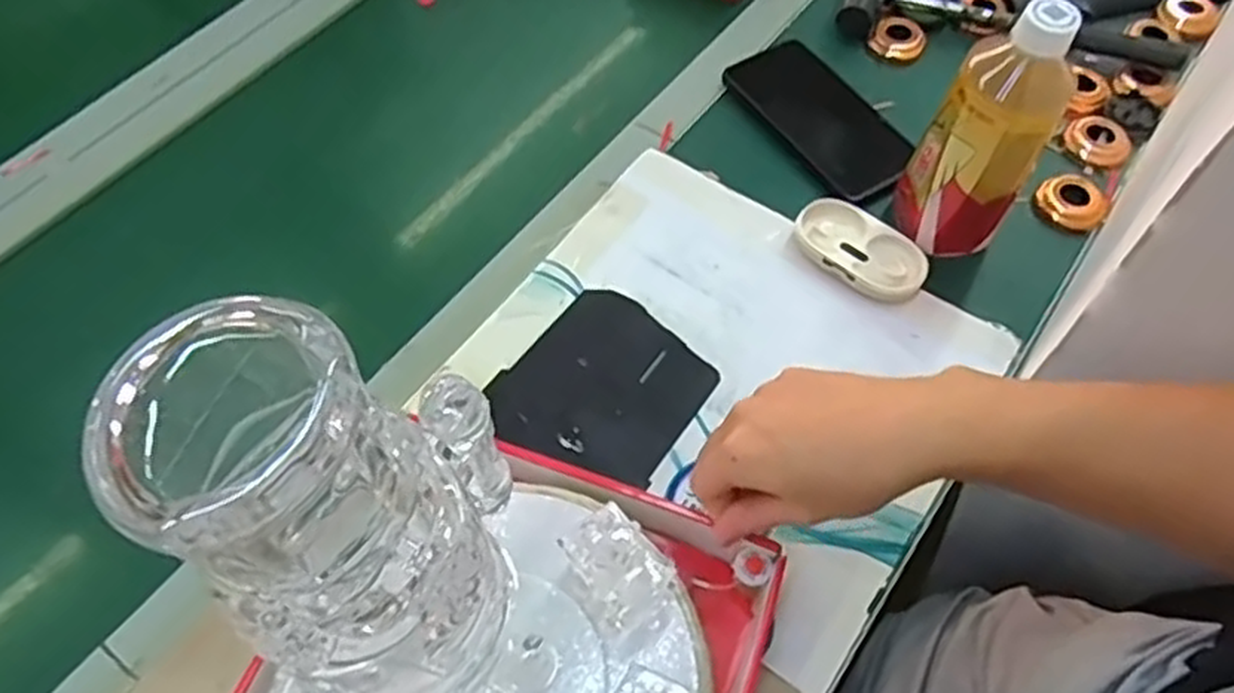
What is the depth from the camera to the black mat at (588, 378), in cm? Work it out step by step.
Edges: (632, 299), (528, 450)
True size parallel to the image plane ≈ 12.2 cm
Apparent size = √((632 - 528)² + (450 - 299)²) = 183 px
Focal length ≈ 840 px
Depth = focal length × true size / apparent size = 840 × 12.2 / 183 = 56.0 cm
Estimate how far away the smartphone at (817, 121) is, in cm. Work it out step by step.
Edges: (751, 56), (890, 186)
True size parallel to the image plane ≈ 15.0 cm
Apparent size = √((890 - 751)² + (186 - 56)²) = 190 px
Depth = focal length × true size / apparent size = 840 × 15.0 / 190 = 66.3 cm
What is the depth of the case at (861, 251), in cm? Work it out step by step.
Edges: (800, 211), (920, 289)
True size parallel to the image plane ≈ 10.1 cm
Apparent size = √((920 - 800)² + (289 - 211)²) = 143 px
Depth = focal length × true size / apparent size = 840 × 10.1 / 143 = 59.3 cm
